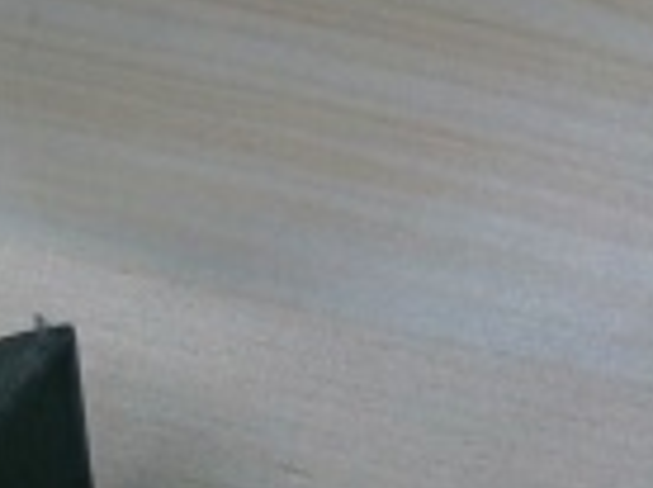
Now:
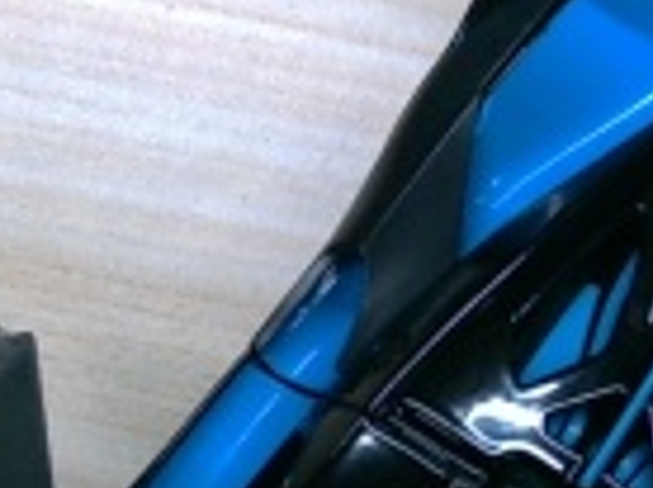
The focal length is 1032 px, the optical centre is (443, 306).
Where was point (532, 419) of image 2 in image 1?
out of view
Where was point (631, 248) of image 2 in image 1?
out of view
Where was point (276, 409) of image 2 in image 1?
out of view
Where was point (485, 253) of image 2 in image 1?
out of view
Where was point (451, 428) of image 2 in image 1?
out of view
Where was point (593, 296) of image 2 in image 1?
out of view
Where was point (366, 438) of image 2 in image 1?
out of view
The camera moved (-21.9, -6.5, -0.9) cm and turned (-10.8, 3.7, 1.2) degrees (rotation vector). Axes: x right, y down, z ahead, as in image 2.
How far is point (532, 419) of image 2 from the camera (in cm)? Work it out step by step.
Same point in image 1: out of view, so can't triangulate
Depth ≈ 8.0 cm
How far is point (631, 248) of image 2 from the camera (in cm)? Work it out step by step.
Same point in image 1: out of view, so can't triangulate
Depth ≈ 8.3 cm
